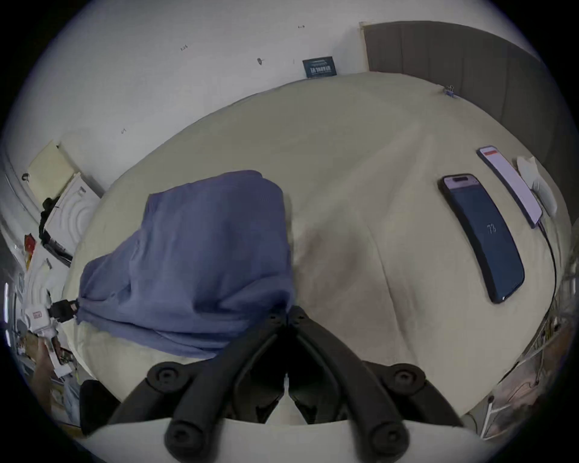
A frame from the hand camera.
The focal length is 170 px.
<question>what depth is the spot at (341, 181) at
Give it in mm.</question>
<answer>174 mm.</answer>
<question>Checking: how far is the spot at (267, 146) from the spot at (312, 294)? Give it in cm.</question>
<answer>24.1 cm.</answer>
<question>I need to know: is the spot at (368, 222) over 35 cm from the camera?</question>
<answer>No.</answer>
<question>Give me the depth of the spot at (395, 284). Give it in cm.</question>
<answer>10.8 cm.</answer>
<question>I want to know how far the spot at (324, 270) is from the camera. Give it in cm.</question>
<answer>12.9 cm.</answer>
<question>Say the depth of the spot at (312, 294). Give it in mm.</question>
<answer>122 mm.</answer>
